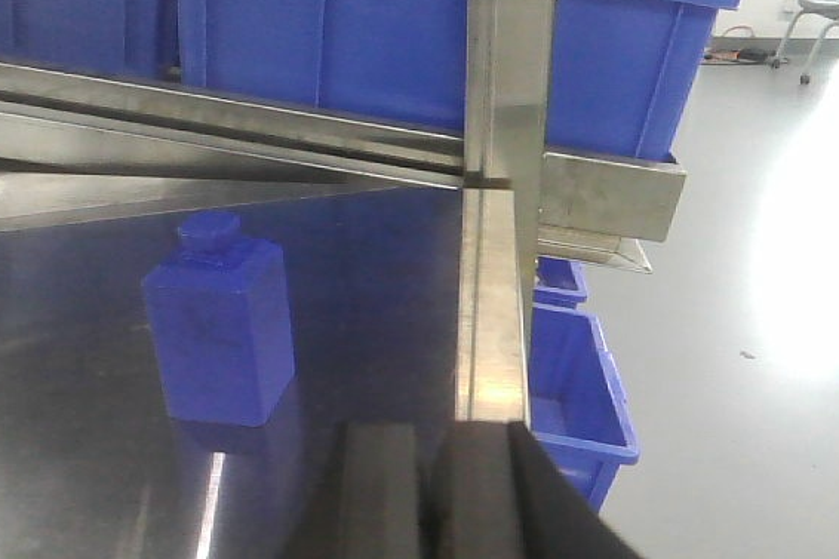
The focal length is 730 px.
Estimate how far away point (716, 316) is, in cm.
183.9
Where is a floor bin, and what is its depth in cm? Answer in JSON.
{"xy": [580, 387], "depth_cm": 125.9}
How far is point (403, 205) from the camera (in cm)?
56.1
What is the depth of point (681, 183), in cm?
63.0
